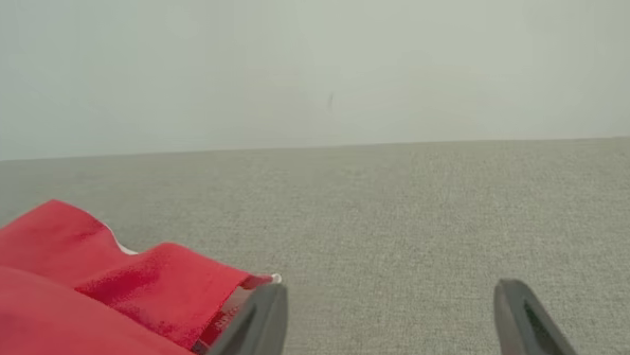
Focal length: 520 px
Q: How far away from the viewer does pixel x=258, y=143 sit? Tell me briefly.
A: Roughly 68.8 cm.
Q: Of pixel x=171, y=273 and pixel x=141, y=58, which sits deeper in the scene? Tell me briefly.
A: Pixel x=141, y=58 is farther.
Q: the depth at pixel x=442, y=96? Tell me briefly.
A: Somewhere near 60.9 cm.
